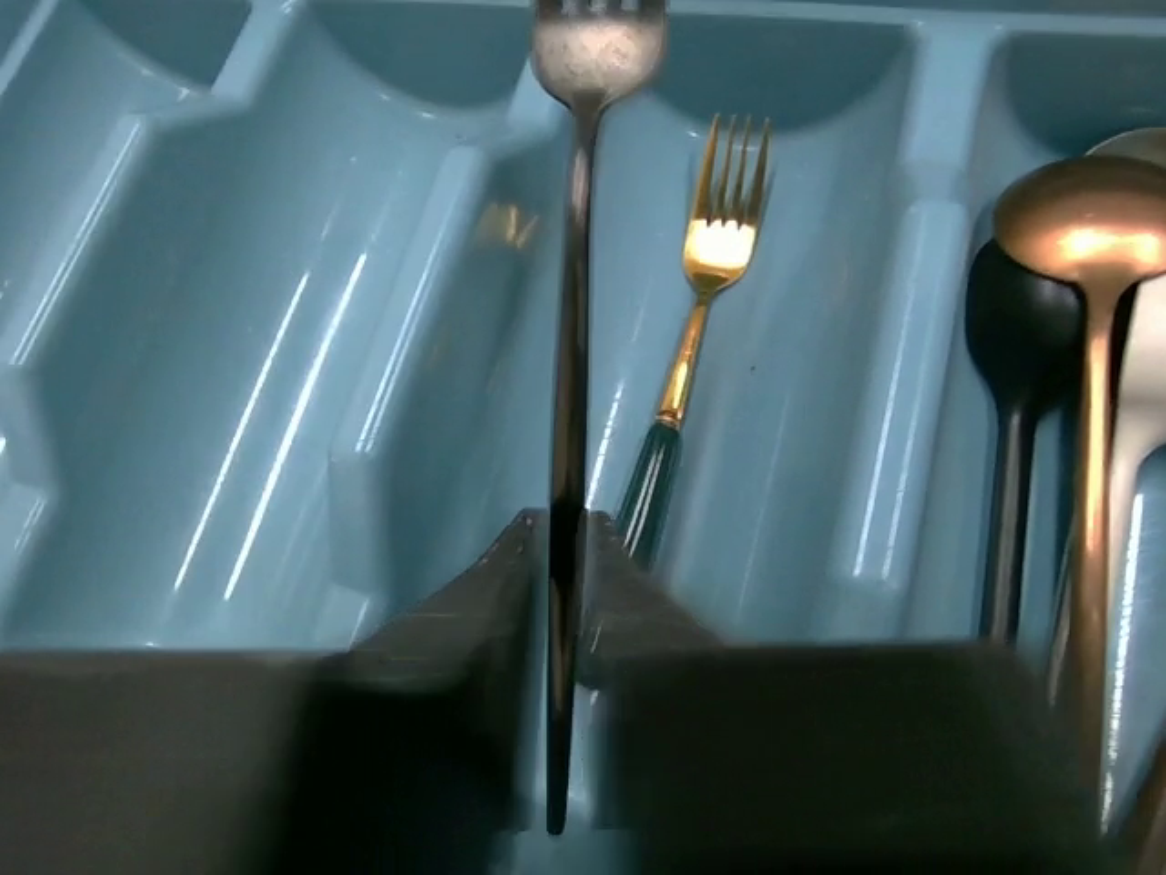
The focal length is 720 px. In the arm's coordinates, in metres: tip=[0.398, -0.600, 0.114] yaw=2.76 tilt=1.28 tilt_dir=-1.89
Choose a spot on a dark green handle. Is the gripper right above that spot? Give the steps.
Dark green handle: at (642, 518)
Going straight down, the gripper lands at: (560, 525)
Error right in the image ≈ 0.008 m
Error up in the image ≈ 0.020 m
Image right, in the arm's axes = (cos(yaw), sin(yaw)) = (cos(2.76), sin(2.76)) = (-0.928, 0.372)
Image up, in the arm's axes = (-sin(yaw), cos(yaw)) = (-0.372, -0.928)
Move = error right * image right + error up * image up = 0.008 * (-0.928, 0.372) + 0.020 * (-0.372, -0.928) = (-0.015, -0.016) m
Goal = tip + move = (0.398, -0.600) + (-0.015, -0.016) = (0.383, -0.616) m
Distance to move = sqrt((-0.015)^2 + (-0.016)^2) = 0.022 m
Lined up (within 0.02 m)? 0.022 >= 0.02, so no
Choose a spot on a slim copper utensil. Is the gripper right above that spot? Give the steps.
Slim copper utensil: at (726, 217)
Going straight down, the gripper lands at: (560, 525)
Error right in the image ≈ 0.041 m
Error up in the image ≈ 0.120 m
Image right, in the arm's axes = (cos(yaw), sin(yaw)) = (cos(2.76), sin(2.76)) = (-0.928, 0.372)
Image up, in the arm's axes = (-sin(yaw), cos(yaw)) = (-0.372, -0.928)
Move = error right * image right + error up * image up = 0.041 * (-0.928, 0.372) + 0.120 * (-0.372, -0.928) = (-0.083, -0.096) m
Goal = tip + move = (0.398, -0.600) + (-0.083, -0.096) = (0.315, -0.696) m
Distance to move = sqrt((-0.083)^2 + (-0.096)^2) = 0.127 m
Lined up (within 0.02 m)? 0.127 >= 0.02, so no
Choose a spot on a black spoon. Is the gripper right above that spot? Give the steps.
Black spoon: at (1022, 318)
Going straight down, the gripper lands at: (560, 525)
Error right in the image ≈ 0.116 m
Error up in the image ≈ 0.062 m
Image right, in the arm's axes = (cos(yaw), sin(yaw)) = (cos(2.76), sin(2.76)) = (-0.928, 0.372)
Image up, in the arm's axes = (-sin(yaw), cos(yaw)) = (-0.372, -0.928)
Move = error right * image right + error up * image up = 0.116 * (-0.928, 0.372) + 0.062 * (-0.372, -0.928) = (-0.131, -0.014) m
Goal = tip + move = (0.398, -0.600) + (-0.131, -0.014) = (0.267, -0.614) m
Distance to move = sqrt((-0.131)^2 + (-0.014)^2) = 0.132 m
Lined up (within 0.02 m)? 0.132 >= 0.02, so no
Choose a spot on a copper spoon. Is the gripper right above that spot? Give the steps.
Copper spoon: at (1083, 219)
Going straight down, the gripper lands at: (560, 525)
Error right in the image ≈ 0.133 m
Error up in the image ≈ 0.085 m
Image right, in the arm's axes = (cos(yaw), sin(yaw)) = (cos(2.76), sin(2.76)) = (-0.928, 0.372)
Image up, in the arm's axes = (-sin(yaw), cos(yaw)) = (-0.372, -0.928)
Move = error right * image right + error up * image up = 0.133 * (-0.928, 0.372) + 0.085 * (-0.372, -0.928) = (-0.155, -0.029) m
Goal = tip + move = (0.398, -0.600) + (-0.155, -0.029) = (0.243, -0.629) m
Distance to move = sqrt((-0.155)^2 + (-0.029)^2) = 0.158 m
Lined up (within 0.02 m)? 0.158 >= 0.02, so no
